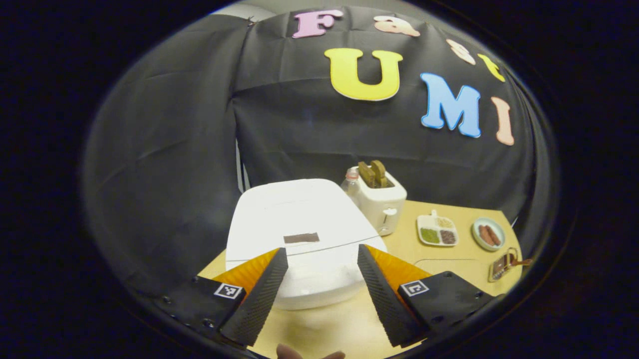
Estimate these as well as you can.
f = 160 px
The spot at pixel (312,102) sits 63.5cm from the camera.
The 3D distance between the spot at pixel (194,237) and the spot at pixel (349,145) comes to 91.2cm.
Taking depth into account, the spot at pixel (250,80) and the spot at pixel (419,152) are 95.0cm apart.
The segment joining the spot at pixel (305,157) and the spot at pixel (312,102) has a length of 30.7cm.
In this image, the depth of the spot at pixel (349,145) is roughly 70.1cm.
